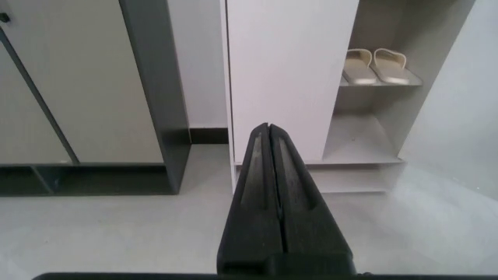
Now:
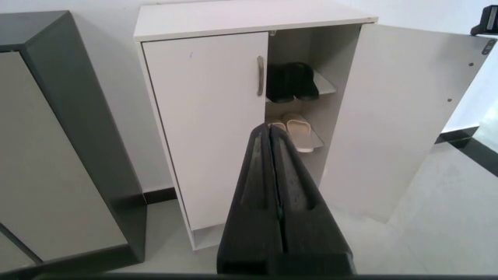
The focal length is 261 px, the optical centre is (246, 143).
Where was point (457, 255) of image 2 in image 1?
out of view
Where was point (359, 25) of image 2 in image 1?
out of view
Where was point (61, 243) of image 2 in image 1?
[97, 142]
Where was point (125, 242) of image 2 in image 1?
[162, 161]
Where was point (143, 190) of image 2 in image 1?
[190, 126]
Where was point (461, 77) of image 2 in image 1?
out of view
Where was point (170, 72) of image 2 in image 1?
out of view
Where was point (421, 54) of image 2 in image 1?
out of view
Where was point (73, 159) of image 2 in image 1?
[120, 19]
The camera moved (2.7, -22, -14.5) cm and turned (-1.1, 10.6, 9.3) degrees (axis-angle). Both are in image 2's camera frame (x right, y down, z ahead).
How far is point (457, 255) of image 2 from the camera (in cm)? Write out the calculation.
Match in image 1: out of view, so can't triangulate
Estimated depth ≈ 91.9 cm
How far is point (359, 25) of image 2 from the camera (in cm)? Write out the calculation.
Match in image 1: out of view, so can't triangulate
Estimated depth ≈ 55.4 cm
